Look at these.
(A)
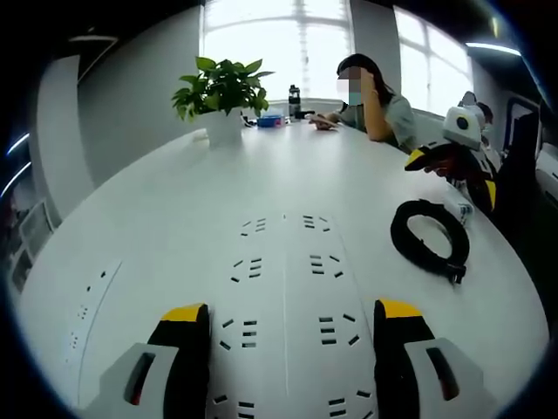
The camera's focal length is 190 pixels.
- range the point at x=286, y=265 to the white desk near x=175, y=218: 19.1 cm.
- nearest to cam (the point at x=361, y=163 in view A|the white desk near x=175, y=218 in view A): The white desk near x=175, y=218 in view A.
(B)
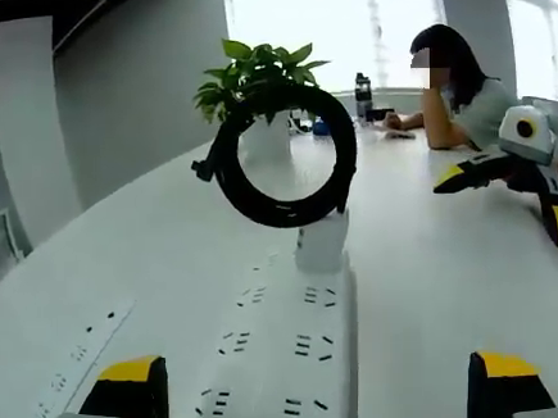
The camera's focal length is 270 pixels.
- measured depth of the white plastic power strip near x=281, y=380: 12.0 cm.
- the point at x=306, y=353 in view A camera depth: 6.3 cm.
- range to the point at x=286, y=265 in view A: 11.1 cm.
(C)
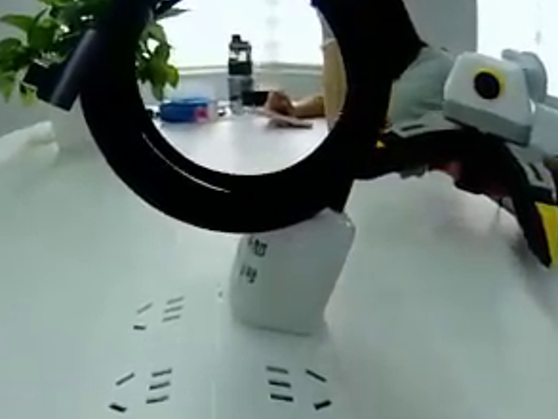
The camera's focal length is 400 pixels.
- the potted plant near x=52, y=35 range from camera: 60.5 cm.
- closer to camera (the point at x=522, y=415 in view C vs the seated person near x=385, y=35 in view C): The seated person near x=385, y=35 in view C.
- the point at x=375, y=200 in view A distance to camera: 23.3 cm.
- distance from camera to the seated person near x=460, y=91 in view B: 61.6 cm.
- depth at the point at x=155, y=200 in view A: 27.2 cm.
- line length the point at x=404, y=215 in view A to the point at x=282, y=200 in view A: 15.1 cm.
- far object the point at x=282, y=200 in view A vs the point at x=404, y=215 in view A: The point at x=282, y=200 in view A.
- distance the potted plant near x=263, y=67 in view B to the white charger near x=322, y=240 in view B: 62.6 cm.
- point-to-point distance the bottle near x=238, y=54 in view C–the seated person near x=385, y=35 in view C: 110.6 cm.
